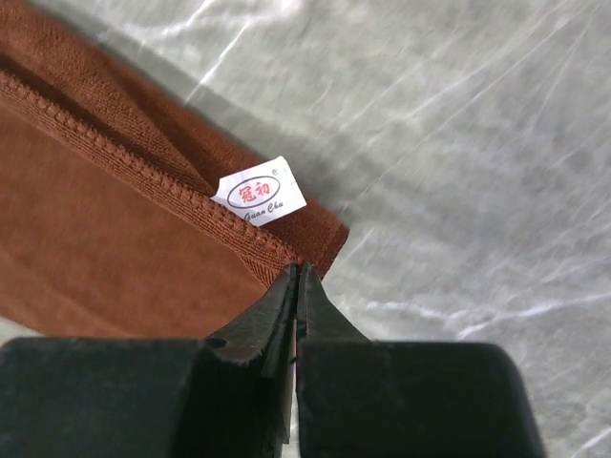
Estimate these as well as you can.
1. Find the depth of the spot at (x=332, y=186).
[A] 206 mm
[B] 98 mm
[A]
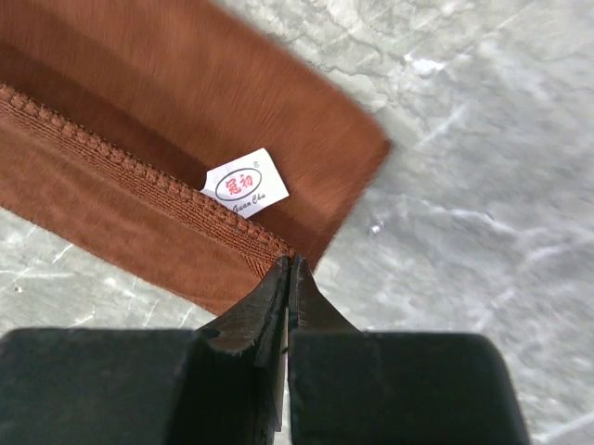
2. Find the depth of the spot at (x=531, y=330).
[A] 694 mm
[B] 131 mm
[C] 229 mm
[D] 398 mm
[C]
